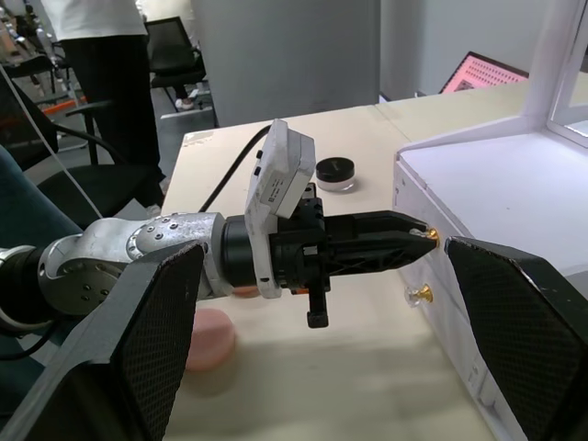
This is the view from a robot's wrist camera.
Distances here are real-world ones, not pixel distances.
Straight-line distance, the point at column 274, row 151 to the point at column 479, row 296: 5.0 inches.
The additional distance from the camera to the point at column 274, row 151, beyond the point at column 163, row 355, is 4.6 inches.
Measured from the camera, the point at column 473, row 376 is 9.2 inches away.
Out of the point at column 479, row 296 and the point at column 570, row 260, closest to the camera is the point at column 479, row 296.
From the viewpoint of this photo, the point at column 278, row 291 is 9.1 inches away.
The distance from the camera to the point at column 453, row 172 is 10.3 inches.
